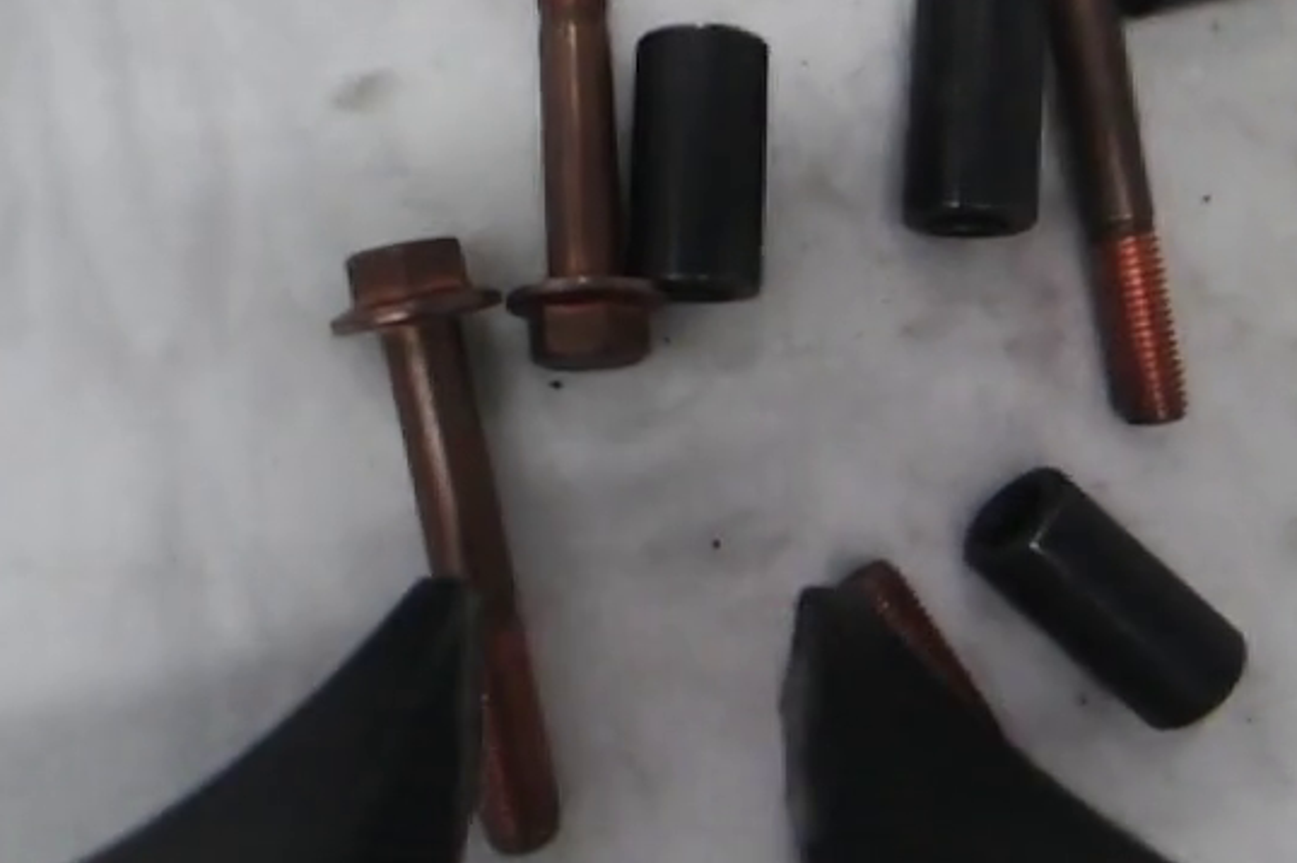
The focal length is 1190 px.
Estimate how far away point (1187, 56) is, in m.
0.187
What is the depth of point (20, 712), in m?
0.140
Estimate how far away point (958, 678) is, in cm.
16.2
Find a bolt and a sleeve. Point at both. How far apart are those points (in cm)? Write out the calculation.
Bolt: at (570, 87), depth ≈ 15.7 cm
Sleeve: at (697, 160), depth ≈ 15.4 cm
Gap in the image plane ≈ 1.9 cm
Depth gap = 15.7 − 15.4 = 0.3 cm
Total distance = √(gap in the image plane² + depth gap²) = √(1.9² + 0.3²) = 1.9 cm
